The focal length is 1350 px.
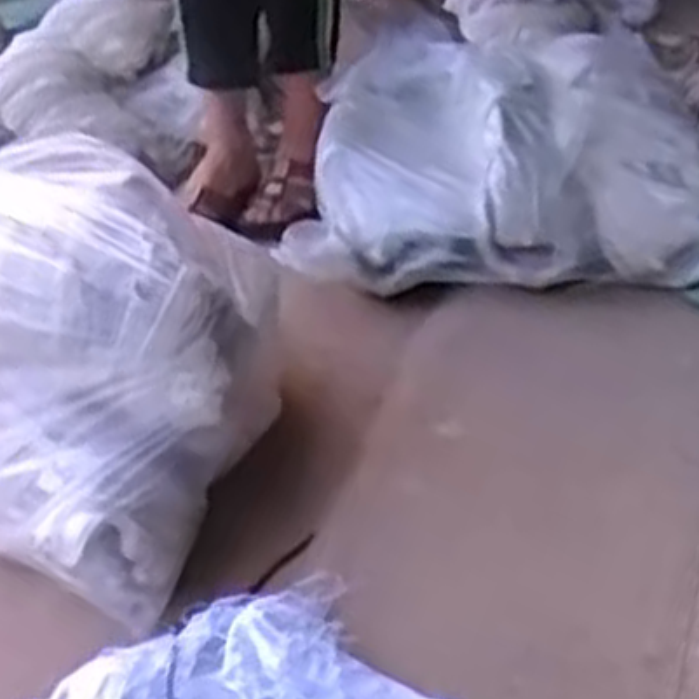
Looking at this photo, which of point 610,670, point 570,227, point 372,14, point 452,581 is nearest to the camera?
point 610,670

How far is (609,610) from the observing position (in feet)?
3.760

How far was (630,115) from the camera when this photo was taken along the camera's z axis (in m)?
1.583

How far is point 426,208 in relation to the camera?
1637 mm

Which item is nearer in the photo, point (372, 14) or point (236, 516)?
point (236, 516)

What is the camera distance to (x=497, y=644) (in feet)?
3.672

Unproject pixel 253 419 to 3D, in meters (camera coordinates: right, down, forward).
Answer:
(-0.093, 0.068, 1.322)

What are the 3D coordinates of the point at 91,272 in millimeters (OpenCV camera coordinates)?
(-232, -68, 1251)

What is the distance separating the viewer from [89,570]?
3.945 feet

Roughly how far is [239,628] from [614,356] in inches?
24.96

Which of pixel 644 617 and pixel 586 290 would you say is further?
pixel 586 290

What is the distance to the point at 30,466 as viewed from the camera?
126.7 cm

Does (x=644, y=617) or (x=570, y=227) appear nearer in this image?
(x=644, y=617)

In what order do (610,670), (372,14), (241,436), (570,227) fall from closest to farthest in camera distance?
(610,670), (241,436), (570,227), (372,14)

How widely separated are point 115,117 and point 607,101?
2.587 ft

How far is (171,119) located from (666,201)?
0.859 meters

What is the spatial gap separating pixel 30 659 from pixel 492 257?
0.697 metres

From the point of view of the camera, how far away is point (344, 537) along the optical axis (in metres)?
1.276

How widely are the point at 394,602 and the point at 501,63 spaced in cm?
76.5

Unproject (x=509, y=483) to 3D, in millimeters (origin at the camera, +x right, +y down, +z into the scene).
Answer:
(160, 134, 1332)

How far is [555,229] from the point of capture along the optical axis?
1557 millimetres

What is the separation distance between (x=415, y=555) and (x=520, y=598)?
0.116m

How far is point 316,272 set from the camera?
1.689m
